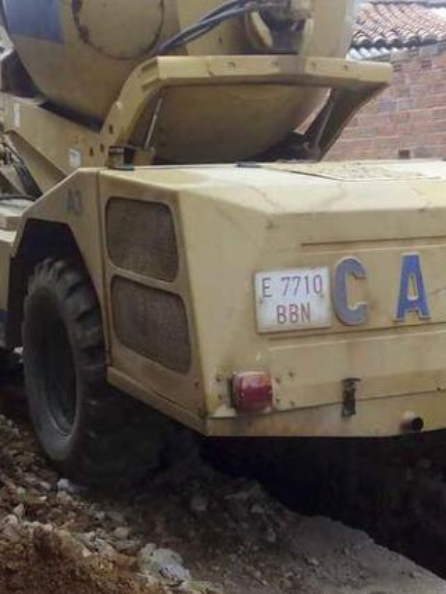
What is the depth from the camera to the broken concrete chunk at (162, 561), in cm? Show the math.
Edges: (138, 552), (192, 578)
Real size across the line of sight ≈ 21.9 cm
Size in the image = √((192 - 138)² + (578 - 552)²) = 60 px
Focal length ≈ 1060 px
Distance = focal length · real size / size in the image = 1060 · 21.9 / 60 = 386.9 cm
